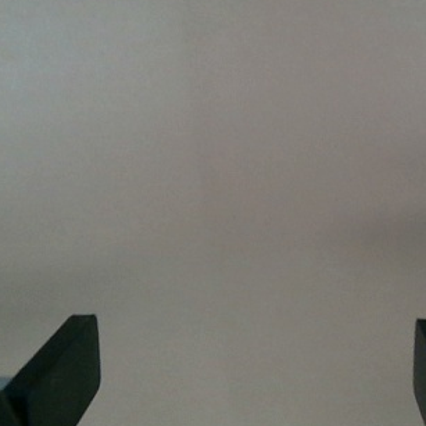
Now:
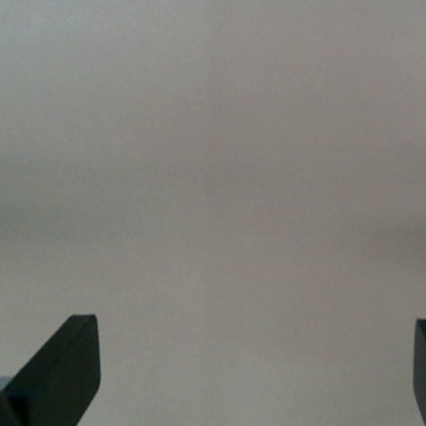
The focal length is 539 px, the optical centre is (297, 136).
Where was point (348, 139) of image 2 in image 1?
[354, 189]
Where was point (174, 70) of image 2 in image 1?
[157, 145]
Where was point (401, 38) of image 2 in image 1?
[392, 74]
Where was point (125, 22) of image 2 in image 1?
[98, 103]
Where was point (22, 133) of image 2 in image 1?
[4, 238]
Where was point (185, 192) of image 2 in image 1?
[188, 273]
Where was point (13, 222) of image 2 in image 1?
[6, 336]
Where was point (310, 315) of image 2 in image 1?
[343, 384]
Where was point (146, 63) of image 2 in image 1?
[126, 142]
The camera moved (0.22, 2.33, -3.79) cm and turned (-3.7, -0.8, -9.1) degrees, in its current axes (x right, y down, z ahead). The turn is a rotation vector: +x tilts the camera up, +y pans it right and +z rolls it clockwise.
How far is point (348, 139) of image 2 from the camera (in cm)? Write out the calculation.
Match in image 1: (354, 189)
Lens distortion: small
Without the rotation = (354, 189) rotated by (3.7, 0.8, 9.1) degrees = (355, 163)
Shift in y = 163 - 139 = 24 px
Pixels from centre = 163 - 136 = 27 px
Depth = (focal length · move down - pixels from centre · move ahead) / shift = (539 · 2.33 - 27 · (-3.79)) / 24 = (1255.87 - (-102.33)) / 24 = 1358.2 / 24 = 56.6 cm
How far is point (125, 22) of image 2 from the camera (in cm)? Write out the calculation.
Match in image 1: (98, 103)
Lens distortion: small
Without the rotation = (98, 103) rotated by (3.7, 0.8, 9.1) degrees = (115, 38)
Shift in y = 38 - 22 = 16 px
Pixels from centre = 38 - 136 = -98 px
Depth = (focal length · move down - pixels from centre · move ahead) / shift = (539 · 2.33 - (-98) · (-3.79)) / 16 = (1255.87 - 371.42) / 16 = 884.45 / 16 = 55.3 cm
